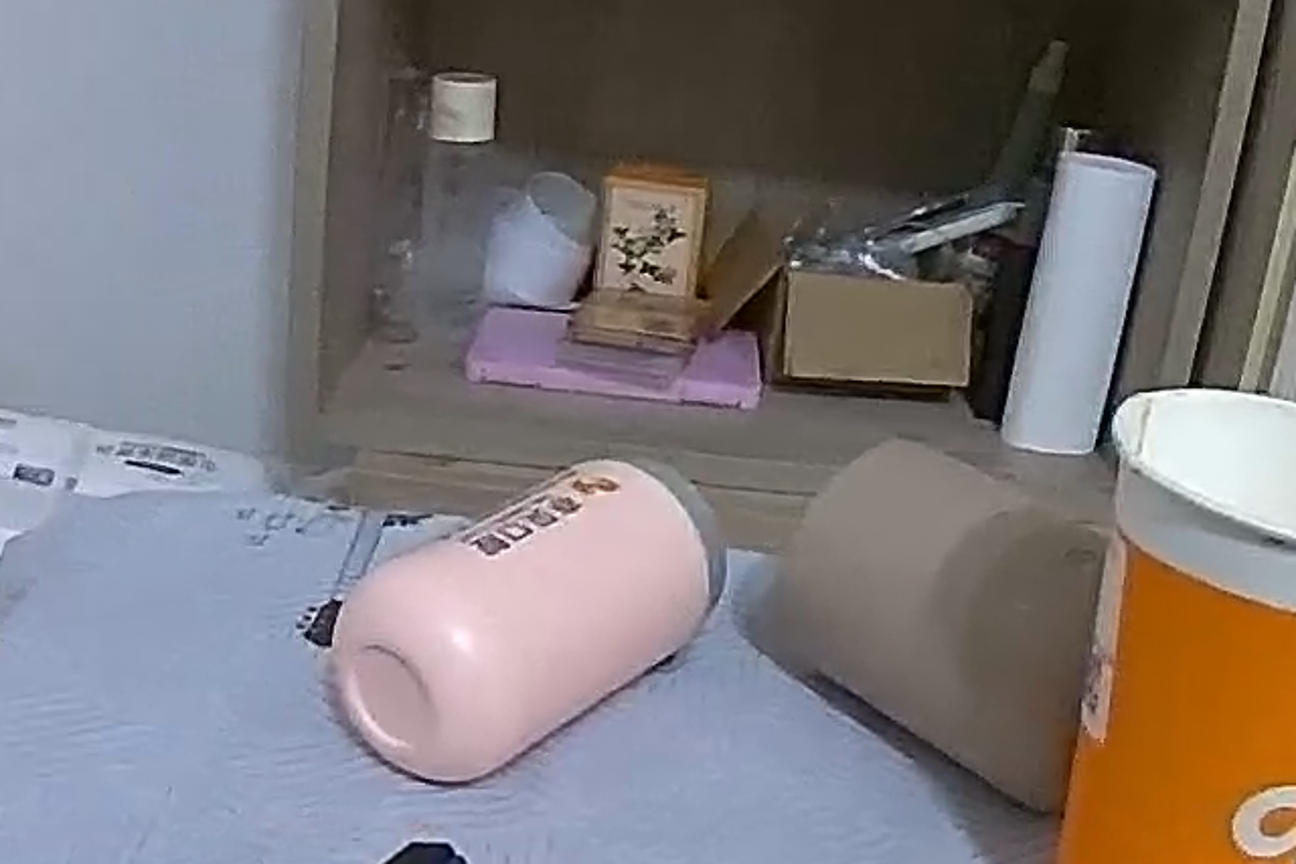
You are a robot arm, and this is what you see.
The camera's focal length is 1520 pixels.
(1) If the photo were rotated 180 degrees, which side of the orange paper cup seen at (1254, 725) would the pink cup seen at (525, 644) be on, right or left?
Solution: right
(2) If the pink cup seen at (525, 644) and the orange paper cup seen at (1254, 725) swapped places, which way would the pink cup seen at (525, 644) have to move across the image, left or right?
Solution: right
